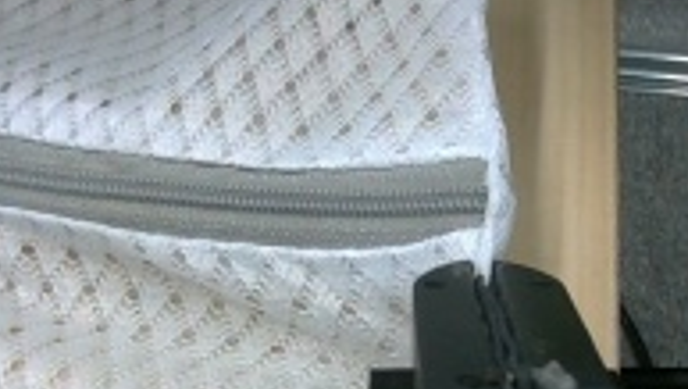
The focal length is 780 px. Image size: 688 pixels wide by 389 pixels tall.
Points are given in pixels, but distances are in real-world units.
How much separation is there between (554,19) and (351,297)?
106 mm

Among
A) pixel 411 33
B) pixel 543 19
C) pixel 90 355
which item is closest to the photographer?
pixel 90 355

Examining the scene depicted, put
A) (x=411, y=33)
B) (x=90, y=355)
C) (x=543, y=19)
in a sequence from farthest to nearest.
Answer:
(x=543, y=19)
(x=411, y=33)
(x=90, y=355)

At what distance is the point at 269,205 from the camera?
0.134 m

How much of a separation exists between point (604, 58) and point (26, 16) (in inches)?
5.25

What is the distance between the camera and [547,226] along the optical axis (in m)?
0.151

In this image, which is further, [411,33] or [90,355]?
[411,33]

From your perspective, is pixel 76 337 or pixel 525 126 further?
pixel 525 126

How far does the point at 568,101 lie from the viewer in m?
0.173

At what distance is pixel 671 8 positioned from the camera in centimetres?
131.8

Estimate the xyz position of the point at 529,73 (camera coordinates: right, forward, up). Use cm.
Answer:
(4.3, 18.0, 2.8)

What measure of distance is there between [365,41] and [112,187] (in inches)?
2.12

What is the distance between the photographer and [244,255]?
122 millimetres

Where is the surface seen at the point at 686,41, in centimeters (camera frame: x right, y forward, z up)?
(57.0, 126.4, 25.5)

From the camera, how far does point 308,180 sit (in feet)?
0.457

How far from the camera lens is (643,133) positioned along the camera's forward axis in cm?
115.5

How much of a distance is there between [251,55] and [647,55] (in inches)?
48.28

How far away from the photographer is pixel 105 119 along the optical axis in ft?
0.513

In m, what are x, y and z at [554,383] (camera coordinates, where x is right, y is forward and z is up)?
(0.021, 0.073, -0.019)

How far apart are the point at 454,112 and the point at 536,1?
7.1cm

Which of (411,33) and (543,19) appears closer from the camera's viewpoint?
(411,33)

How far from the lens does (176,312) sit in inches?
4.87

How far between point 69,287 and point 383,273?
0.052 meters
